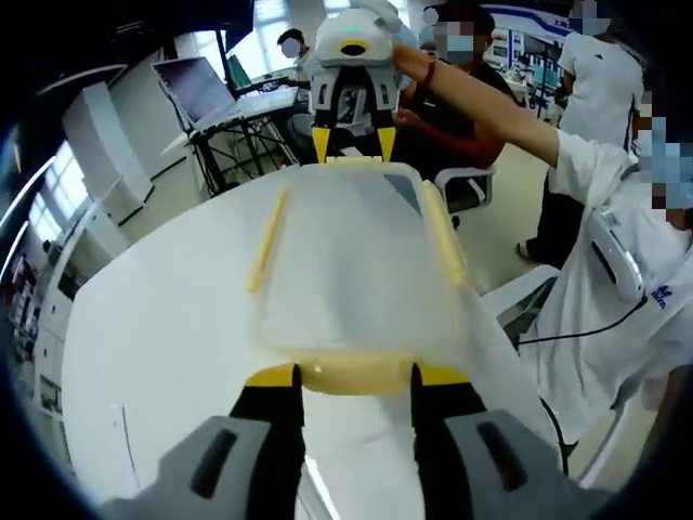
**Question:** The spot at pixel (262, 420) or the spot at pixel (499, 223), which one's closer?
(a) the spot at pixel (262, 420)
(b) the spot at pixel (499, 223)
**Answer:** (a)

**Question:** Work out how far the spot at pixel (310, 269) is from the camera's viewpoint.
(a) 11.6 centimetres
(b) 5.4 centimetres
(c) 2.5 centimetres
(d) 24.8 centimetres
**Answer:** (d)

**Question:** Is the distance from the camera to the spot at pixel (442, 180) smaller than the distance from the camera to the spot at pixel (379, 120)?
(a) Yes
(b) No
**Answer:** (b)

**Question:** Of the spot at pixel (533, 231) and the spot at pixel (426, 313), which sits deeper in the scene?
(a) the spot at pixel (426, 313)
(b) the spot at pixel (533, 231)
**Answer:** (b)

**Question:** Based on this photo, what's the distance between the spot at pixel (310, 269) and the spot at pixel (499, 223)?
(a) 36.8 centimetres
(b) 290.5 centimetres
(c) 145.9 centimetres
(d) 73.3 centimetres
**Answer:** (c)

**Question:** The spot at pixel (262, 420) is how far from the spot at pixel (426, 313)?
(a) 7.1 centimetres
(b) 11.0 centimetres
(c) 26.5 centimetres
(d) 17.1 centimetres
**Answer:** (d)

